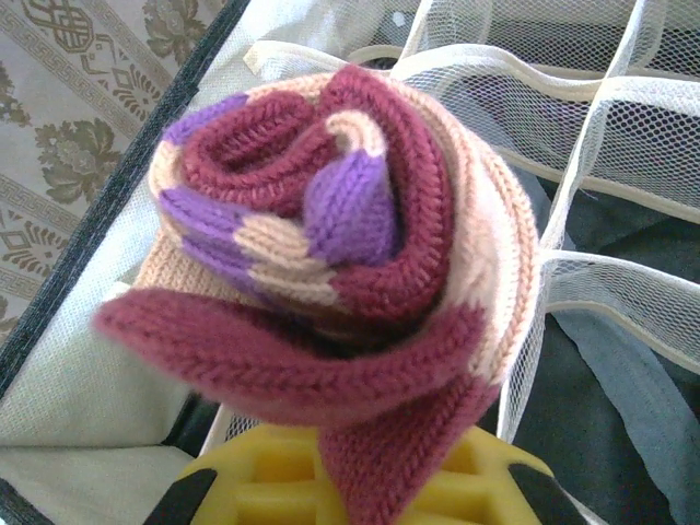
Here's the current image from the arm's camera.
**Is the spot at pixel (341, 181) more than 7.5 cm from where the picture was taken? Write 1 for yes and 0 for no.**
0

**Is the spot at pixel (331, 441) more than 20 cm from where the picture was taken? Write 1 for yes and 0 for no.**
0

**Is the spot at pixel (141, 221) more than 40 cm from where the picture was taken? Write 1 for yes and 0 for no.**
0

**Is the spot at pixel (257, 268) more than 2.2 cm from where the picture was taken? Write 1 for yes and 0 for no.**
1

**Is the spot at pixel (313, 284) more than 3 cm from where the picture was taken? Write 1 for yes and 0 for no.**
1

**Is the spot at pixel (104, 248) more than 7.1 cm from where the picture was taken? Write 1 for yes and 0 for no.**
1

